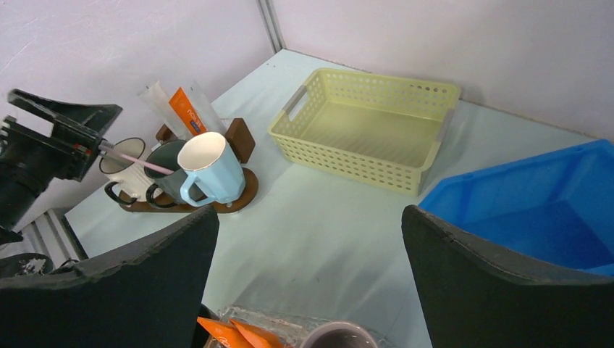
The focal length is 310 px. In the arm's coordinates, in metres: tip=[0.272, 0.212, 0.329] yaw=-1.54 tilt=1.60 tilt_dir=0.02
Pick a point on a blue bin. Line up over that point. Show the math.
Blue bin: pixel (533, 203)
Where the gripper would land: (366, 336)
Gap right in the image ~ 0.253 m
Gap up in the image ~ 0.176 m
Image right, in the arm's axes = (cos(yaw), sin(yaw)) = (cos(-1.54), sin(-1.54)) = (0.031, -1.000)
Image up, in the arm's axes = (-sin(yaw), cos(yaw)) = (1.000, 0.031)
Move = gap right * image right + gap up * image up = 0.253 * (0.031, -1.000) + 0.176 * (1.000, 0.031) = (0.184, -0.248) m
Target = tip + move = (0.272, 0.212) + (0.184, -0.248) = (0.456, -0.036) m
Distance to move = sqrt(0.184**2 + (-0.248)**2) = 0.309 m
Lined up before the move (within 0.02 m)? 0.309 >= 0.02, so no
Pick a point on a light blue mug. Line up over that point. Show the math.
Light blue mug: pixel (210, 164)
Where the gripper would land: (366, 336)
Gap right in the image ~ -0.199 m
Gap up in the image ~ 0.234 m
Image right, in the arm's axes = (cos(yaw), sin(yaw)) = (cos(-1.54), sin(-1.54)) = (0.031, -1.000)
Image up, in the arm's axes = (-sin(yaw), cos(yaw)) = (1.000, 0.031)
Move = gap right * image right + gap up * image up = -0.199 * (0.031, -1.000) + 0.234 * (1.000, 0.031) = (0.228, 0.206) m
Target = tip + move = (0.272, 0.212) + (0.228, 0.206) = (0.500, 0.418) m
Distance to move = sqrt(0.228**2 + 0.206**2) = 0.307 m
Lined up before the move (within 0.02 m)? 0.307 >= 0.02, so no
